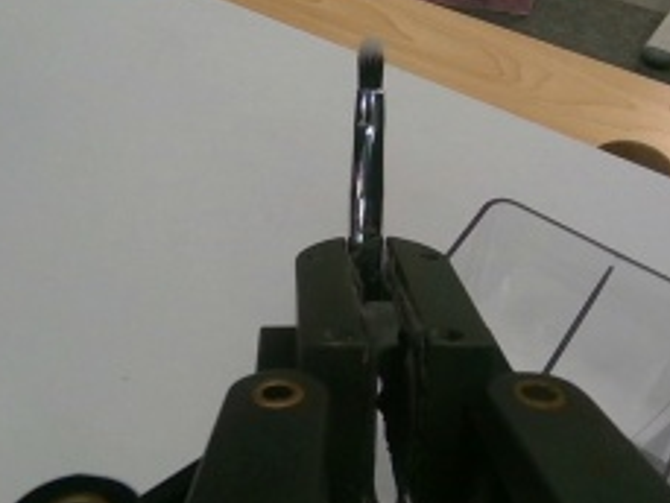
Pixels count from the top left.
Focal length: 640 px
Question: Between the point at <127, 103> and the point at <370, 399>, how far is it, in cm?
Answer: 36.5 cm

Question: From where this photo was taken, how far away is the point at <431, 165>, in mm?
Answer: 362 mm

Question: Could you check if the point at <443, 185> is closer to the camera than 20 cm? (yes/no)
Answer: no

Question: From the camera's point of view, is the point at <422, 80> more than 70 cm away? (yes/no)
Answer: no

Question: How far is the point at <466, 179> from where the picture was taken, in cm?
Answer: 35.5 cm

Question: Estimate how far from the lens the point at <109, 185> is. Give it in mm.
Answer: 362 mm

